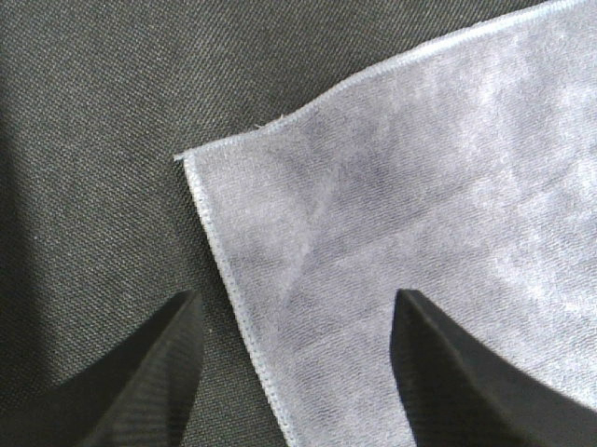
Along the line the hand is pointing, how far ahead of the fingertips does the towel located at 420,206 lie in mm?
approximately 95mm
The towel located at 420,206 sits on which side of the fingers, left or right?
right
